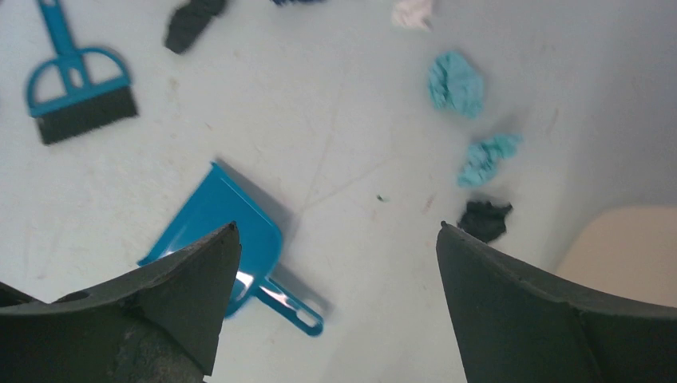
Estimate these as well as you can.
> How far must I translate sideways so my jaws align with the dustpan handle at [274, 295]? [inches] Digits only. Positive means right.
-2.6
> In the direction the gripper is pointing, how far off is the dustpan handle at [274, 295]? [inches] Digits only.
2.1
